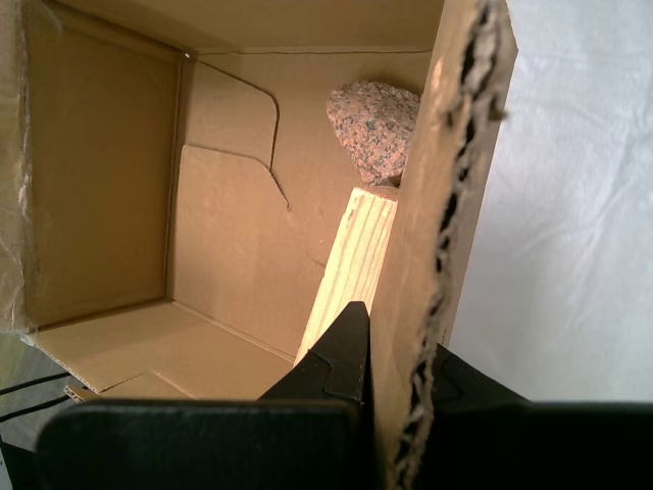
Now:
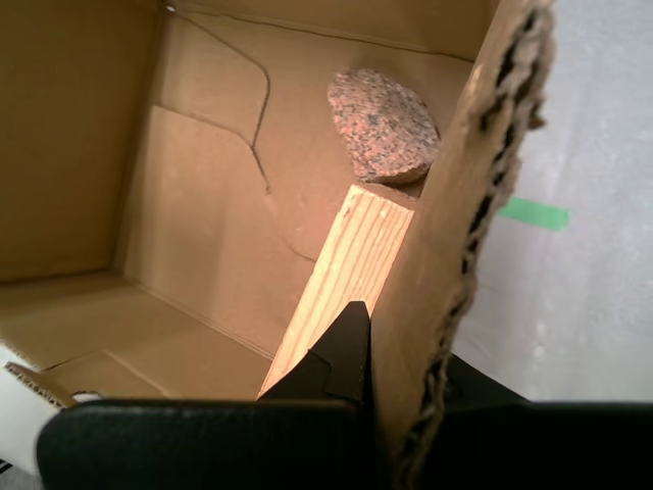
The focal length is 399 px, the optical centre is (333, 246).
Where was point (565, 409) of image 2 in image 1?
on the gripper
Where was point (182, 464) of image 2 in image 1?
on the gripper
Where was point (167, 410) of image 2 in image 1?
on the gripper
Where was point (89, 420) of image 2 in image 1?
on the gripper
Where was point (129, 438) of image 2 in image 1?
on the gripper
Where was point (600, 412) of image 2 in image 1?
on the gripper
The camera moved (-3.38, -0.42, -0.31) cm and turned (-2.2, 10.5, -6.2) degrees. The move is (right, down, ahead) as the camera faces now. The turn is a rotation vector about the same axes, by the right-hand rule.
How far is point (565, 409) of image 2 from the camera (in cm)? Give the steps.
Same point in image 1: it moves with the camera, so can't triangulate
Estimated depth ≈ 3.5 cm
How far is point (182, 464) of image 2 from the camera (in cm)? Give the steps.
Same point in image 1: it moves with the camera, so can't triangulate
Estimated depth ≈ 3.6 cm
